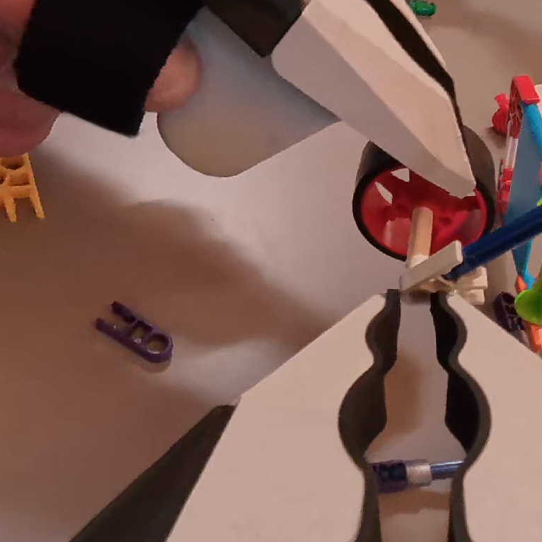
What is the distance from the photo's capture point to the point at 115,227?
0.223 meters

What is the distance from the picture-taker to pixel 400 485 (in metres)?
0.183

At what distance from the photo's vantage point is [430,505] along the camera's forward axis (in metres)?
0.189

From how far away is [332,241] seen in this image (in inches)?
9.32

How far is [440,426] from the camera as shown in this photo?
0.672 ft

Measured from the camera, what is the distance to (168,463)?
0.086 metres

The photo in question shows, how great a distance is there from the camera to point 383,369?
0.370ft
